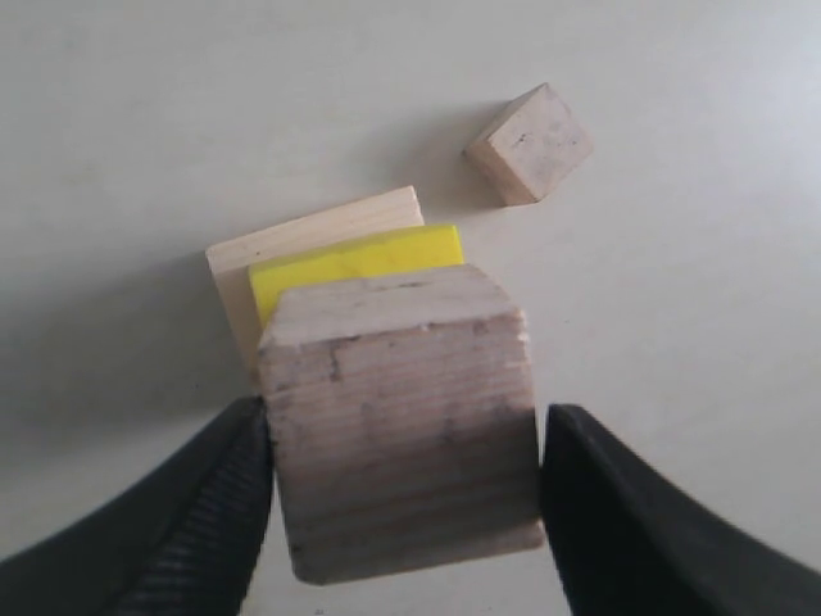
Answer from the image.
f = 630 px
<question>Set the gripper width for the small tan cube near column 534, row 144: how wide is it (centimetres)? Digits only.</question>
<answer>4.8</answer>
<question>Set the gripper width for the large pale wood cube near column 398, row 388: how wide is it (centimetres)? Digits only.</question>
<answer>4.7</answer>
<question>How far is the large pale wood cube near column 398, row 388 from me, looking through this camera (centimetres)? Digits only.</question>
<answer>11.2</answer>
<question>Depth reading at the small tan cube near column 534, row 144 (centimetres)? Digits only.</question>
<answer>29.0</answer>
